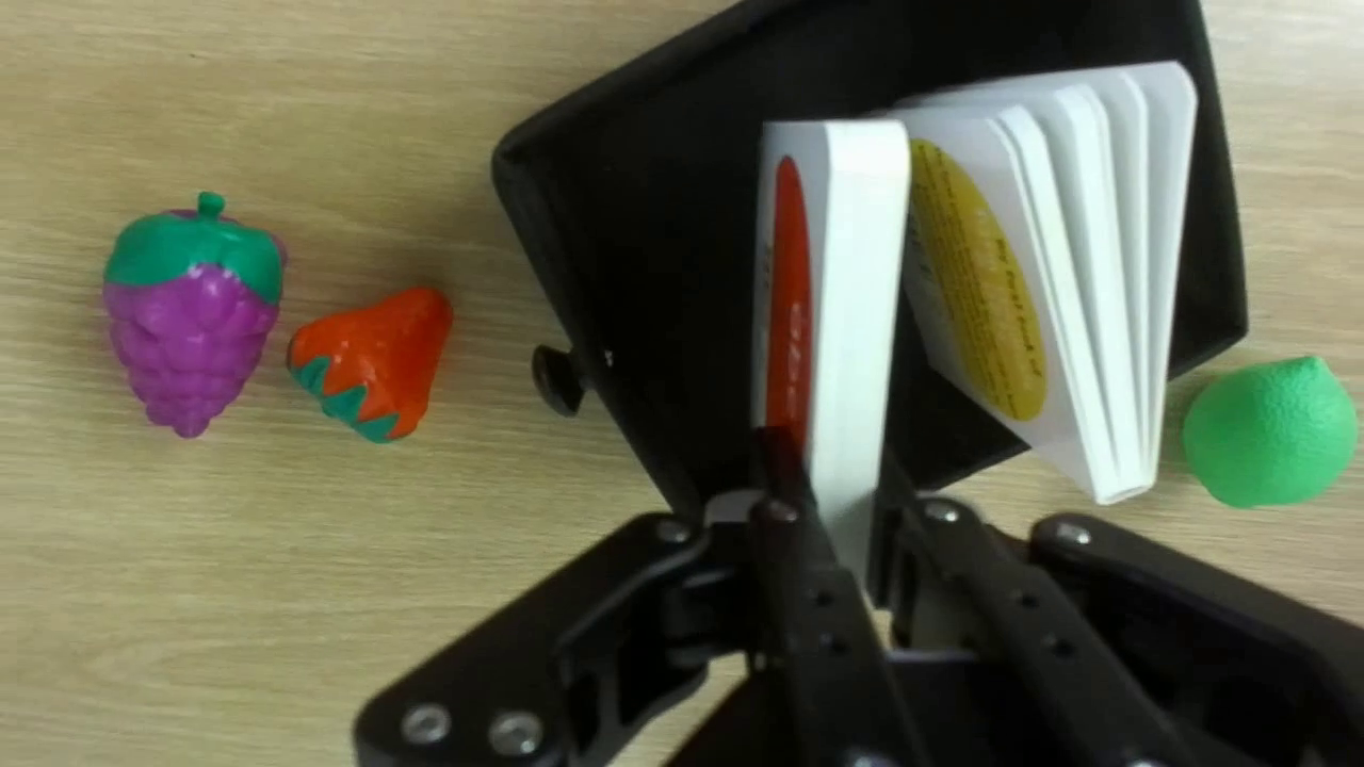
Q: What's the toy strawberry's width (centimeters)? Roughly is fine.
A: 4cm
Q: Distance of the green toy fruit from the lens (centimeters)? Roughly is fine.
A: 27cm
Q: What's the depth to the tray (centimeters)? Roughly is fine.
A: 26cm
